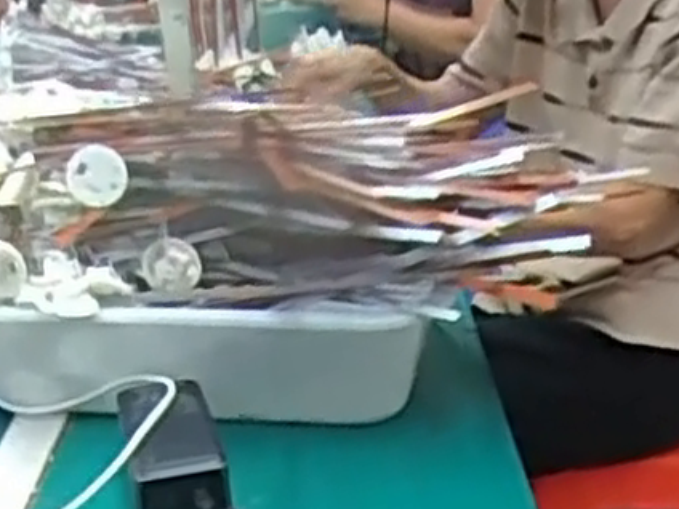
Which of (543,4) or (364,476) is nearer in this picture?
(364,476)

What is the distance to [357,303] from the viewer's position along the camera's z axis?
0.73 meters

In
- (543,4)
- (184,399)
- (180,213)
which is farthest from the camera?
(543,4)

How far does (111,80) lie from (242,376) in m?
1.37

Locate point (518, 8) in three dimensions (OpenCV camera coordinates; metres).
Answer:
(0.204, -0.282, 1.360)

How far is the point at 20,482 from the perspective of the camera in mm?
722

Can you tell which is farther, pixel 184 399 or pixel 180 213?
pixel 180 213

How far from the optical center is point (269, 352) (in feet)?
2.36

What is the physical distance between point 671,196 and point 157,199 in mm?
575

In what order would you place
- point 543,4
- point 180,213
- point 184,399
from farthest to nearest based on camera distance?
point 543,4 > point 180,213 > point 184,399

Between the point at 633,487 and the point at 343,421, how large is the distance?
1.896ft

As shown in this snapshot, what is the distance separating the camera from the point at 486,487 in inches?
28.85

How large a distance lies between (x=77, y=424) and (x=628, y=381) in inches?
24.28

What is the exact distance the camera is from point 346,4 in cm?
243.6

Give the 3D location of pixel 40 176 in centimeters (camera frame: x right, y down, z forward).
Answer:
(-19.8, -5.2, 76.1)

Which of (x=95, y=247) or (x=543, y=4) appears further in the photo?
(x=543, y=4)

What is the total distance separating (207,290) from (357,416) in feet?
0.43

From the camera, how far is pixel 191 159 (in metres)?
0.76

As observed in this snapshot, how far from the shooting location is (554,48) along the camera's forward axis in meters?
1.31

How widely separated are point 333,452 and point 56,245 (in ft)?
0.75

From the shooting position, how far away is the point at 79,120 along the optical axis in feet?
2.62

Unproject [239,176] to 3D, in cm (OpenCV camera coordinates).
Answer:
(-6.5, -5.0, 74.4)

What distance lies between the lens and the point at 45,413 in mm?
797
